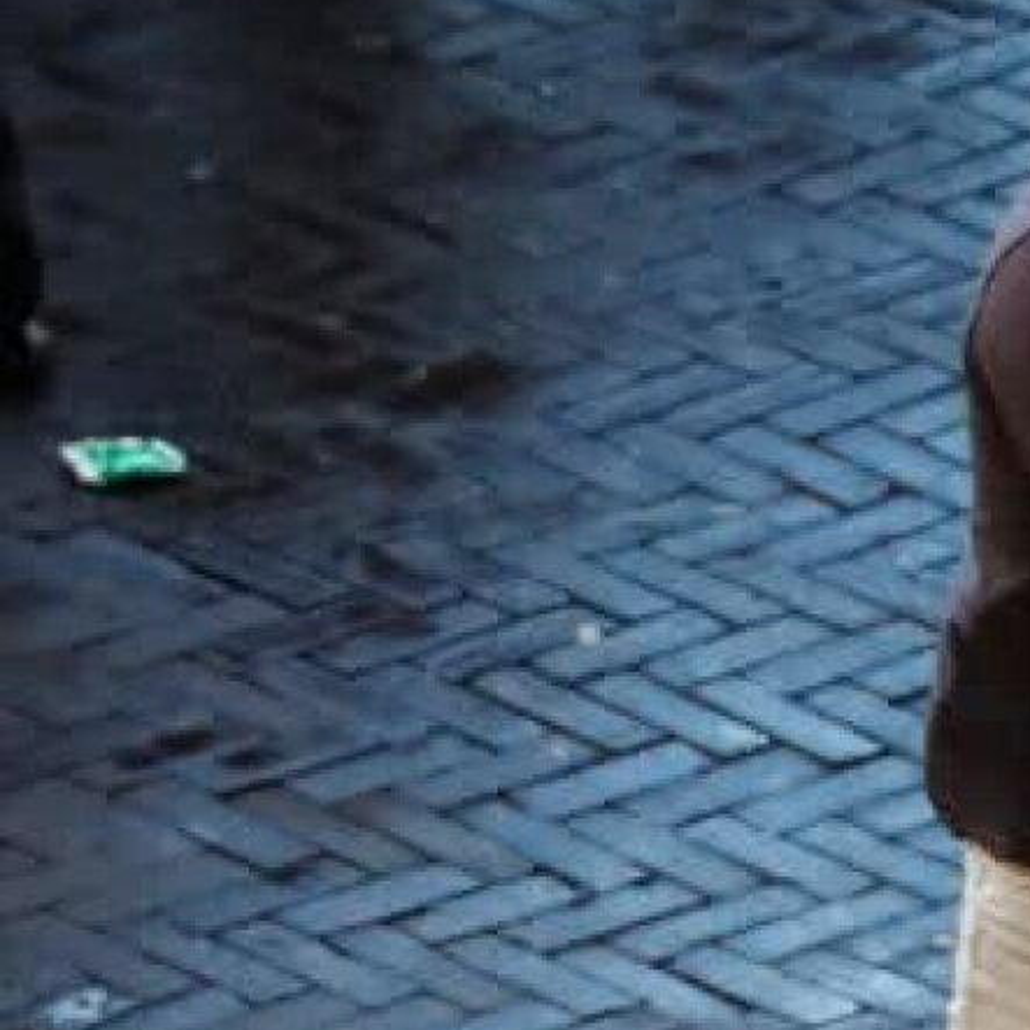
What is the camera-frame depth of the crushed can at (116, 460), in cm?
2300.0
